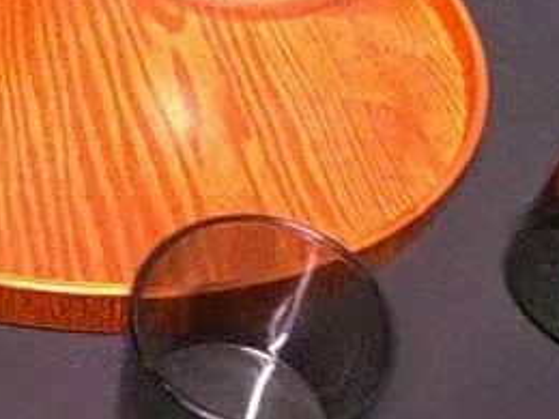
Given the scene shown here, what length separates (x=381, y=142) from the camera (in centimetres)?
34.4

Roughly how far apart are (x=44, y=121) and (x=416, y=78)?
0.16 meters

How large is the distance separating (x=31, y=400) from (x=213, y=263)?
0.07 meters

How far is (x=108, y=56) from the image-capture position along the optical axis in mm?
350

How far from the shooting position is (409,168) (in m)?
0.34

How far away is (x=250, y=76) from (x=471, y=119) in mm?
93

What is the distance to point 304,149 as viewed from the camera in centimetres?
33.2

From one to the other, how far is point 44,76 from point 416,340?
0.18m

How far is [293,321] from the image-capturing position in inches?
9.77

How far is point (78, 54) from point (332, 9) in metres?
0.13

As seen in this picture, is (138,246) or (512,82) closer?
(138,246)

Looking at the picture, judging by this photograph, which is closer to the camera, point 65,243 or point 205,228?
point 205,228

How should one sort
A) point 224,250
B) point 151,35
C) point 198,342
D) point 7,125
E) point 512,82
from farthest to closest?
point 512,82, point 151,35, point 7,125, point 198,342, point 224,250

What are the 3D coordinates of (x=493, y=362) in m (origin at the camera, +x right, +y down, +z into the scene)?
(0.071, 0.051, 0.281)

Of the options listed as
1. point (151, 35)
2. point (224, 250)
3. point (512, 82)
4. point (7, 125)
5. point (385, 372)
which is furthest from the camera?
point (512, 82)

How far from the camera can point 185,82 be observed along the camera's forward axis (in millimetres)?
348

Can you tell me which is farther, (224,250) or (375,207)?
(375,207)

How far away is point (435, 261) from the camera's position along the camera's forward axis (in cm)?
30.9

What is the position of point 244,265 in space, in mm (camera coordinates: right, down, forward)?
(-10, 16, 235)

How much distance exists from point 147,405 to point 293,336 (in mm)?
67

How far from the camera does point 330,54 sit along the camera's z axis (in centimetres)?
38.1

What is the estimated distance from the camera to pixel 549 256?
285 mm

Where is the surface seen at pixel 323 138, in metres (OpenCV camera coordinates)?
(0.017, -0.028, 0.339)
